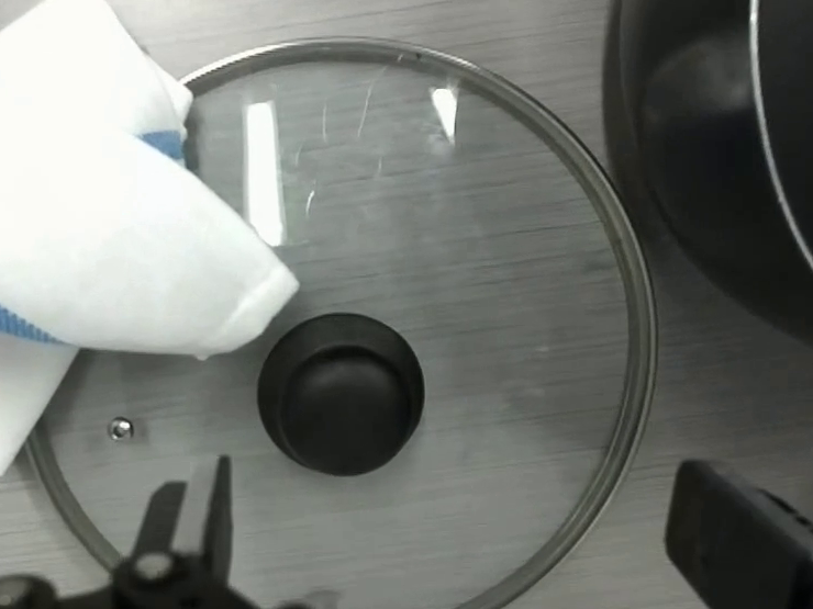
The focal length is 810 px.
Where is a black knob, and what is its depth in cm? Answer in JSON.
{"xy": [342, 371], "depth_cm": 25.7}
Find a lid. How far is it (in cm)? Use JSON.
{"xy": [434, 453], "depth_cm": 32.8}
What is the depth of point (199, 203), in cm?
22.5
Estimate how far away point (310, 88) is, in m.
0.288
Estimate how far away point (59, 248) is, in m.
0.215
